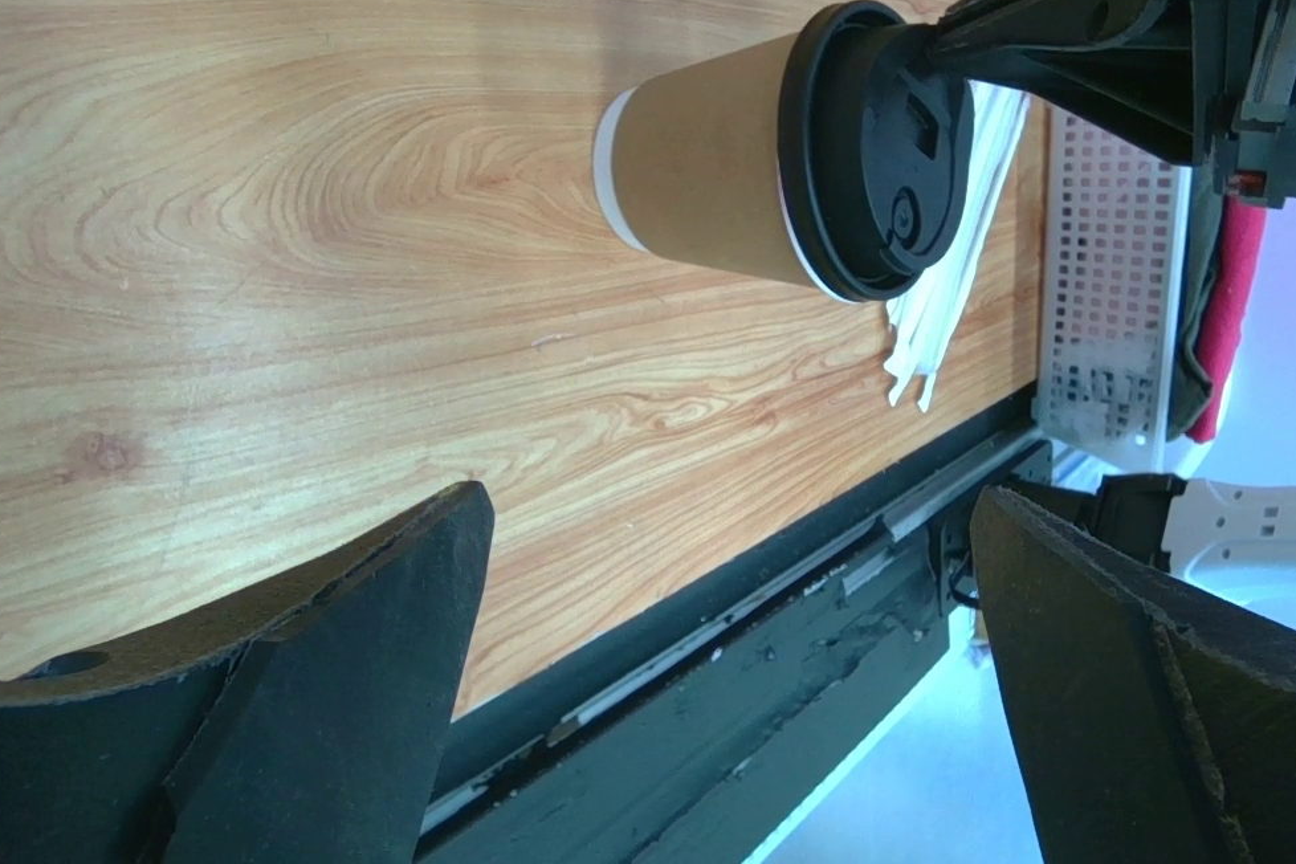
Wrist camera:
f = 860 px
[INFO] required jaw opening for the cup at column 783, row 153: 7.7 centimetres
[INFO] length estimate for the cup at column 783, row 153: 12.1 centimetres
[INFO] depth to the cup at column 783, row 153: 23.5 centimetres
